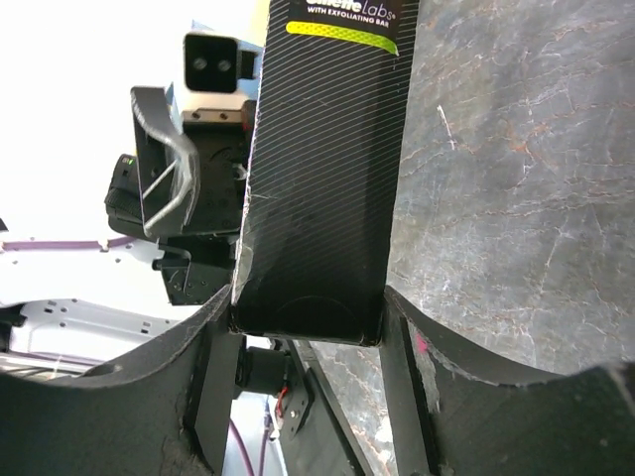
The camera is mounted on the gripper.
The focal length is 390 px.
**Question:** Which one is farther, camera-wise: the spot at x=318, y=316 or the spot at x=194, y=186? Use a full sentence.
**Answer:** Measured from the camera, the farther of the spot at x=318, y=316 and the spot at x=194, y=186 is the spot at x=194, y=186.

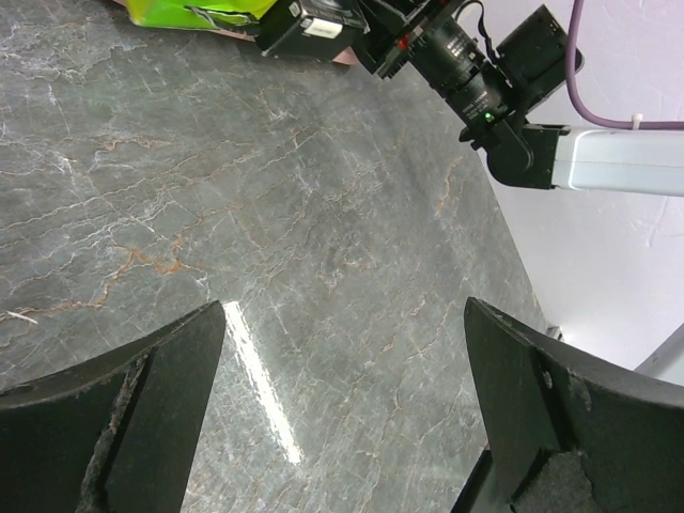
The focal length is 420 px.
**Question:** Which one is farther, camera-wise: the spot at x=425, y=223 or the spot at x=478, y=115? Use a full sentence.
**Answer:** Measured from the camera, the farther of the spot at x=425, y=223 and the spot at x=478, y=115 is the spot at x=425, y=223.

